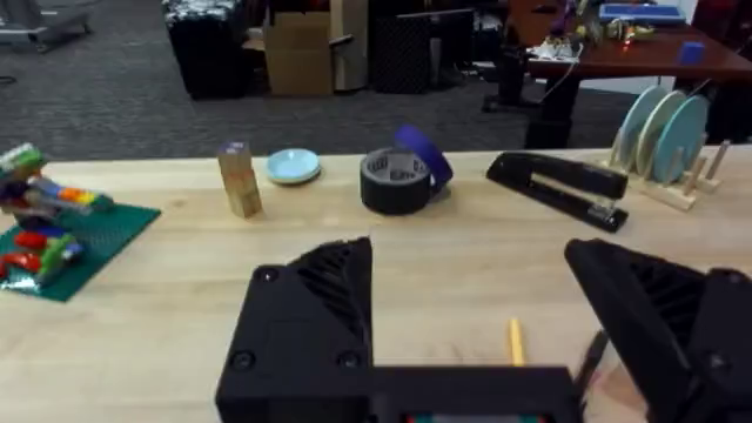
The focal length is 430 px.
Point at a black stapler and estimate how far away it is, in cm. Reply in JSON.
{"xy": [544, 176], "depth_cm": 55.9}
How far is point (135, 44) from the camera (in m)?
4.514
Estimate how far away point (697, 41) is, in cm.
148.6
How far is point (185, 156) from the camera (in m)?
2.570
